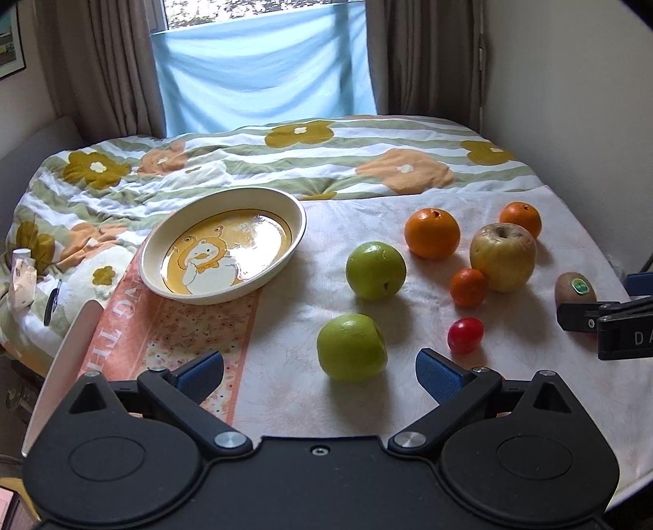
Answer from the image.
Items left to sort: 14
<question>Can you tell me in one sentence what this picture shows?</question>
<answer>A black robotic gripper faces a cloth-covered table with assorted fruit and a cartoon-decorated dish, with a flowery bed and a window behind it.</answer>
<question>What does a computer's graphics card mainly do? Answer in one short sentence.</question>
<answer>It processes and renders the images shown on the screen.</answer>
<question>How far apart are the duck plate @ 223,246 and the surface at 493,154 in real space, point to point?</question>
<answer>38.4 in</answer>
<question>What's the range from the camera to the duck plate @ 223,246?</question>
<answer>13.6 in</answer>
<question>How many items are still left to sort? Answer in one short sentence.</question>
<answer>There are 14 items left to sort.</answer>
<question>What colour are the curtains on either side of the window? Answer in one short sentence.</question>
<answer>The curtains are a greyish brown.</answer>
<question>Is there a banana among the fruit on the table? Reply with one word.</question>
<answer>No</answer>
